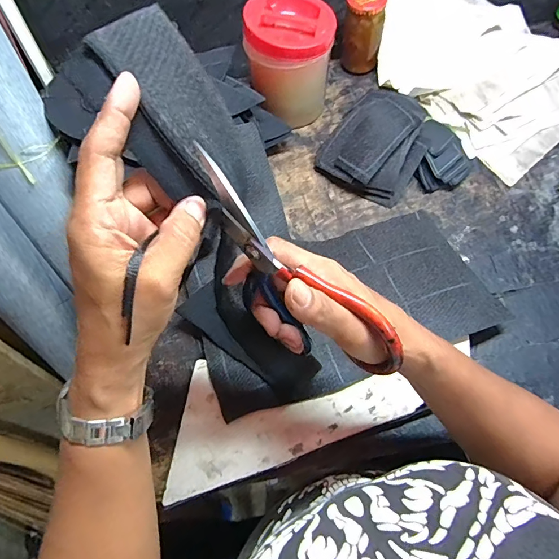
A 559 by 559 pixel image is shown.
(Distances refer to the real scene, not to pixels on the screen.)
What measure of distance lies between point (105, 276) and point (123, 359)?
0.050m

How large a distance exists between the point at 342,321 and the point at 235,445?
0.240 metres

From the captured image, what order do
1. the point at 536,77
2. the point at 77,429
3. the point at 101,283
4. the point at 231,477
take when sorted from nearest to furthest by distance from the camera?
the point at 101,283 < the point at 77,429 < the point at 231,477 < the point at 536,77

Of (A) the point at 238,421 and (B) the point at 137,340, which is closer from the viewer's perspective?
(B) the point at 137,340

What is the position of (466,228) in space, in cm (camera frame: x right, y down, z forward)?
(25.0, -6.8, 53.0)

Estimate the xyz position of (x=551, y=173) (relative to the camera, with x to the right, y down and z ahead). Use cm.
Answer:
(38.6, -15.1, 56.3)

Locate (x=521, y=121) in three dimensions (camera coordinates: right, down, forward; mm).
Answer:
(364, -238, 597)

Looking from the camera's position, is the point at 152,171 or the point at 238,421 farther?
the point at 238,421

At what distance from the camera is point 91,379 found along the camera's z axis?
8.69 inches

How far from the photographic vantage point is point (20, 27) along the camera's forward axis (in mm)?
517

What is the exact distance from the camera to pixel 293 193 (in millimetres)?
573

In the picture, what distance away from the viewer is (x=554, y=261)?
50.3 cm

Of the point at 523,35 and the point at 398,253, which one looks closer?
the point at 398,253

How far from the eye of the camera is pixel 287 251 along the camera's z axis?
27.0 centimetres

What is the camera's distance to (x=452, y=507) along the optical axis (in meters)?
0.250

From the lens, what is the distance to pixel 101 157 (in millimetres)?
200

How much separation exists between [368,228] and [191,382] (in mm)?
295

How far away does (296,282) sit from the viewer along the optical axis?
21.6cm

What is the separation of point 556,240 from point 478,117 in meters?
0.213

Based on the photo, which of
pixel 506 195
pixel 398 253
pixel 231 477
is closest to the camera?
pixel 231 477

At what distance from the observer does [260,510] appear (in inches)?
41.76

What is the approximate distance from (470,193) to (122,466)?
1.753ft

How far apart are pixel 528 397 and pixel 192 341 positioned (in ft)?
1.128
